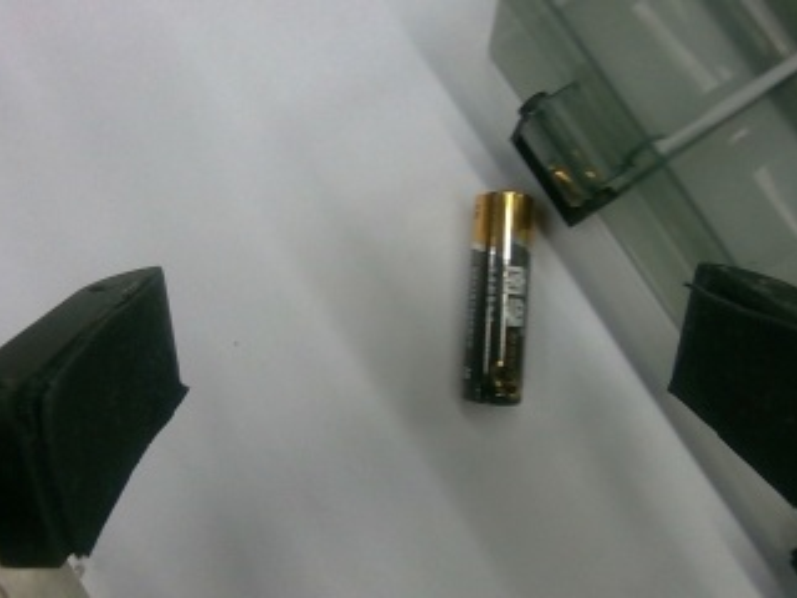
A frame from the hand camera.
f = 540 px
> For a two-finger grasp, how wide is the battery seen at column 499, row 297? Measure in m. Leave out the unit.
0.013
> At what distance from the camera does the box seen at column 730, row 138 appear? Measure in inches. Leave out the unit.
5.2
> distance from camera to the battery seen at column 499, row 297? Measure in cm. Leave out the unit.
12.3
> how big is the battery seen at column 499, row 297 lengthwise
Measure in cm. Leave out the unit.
4.8
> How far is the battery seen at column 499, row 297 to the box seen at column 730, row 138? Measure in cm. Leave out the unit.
7.2
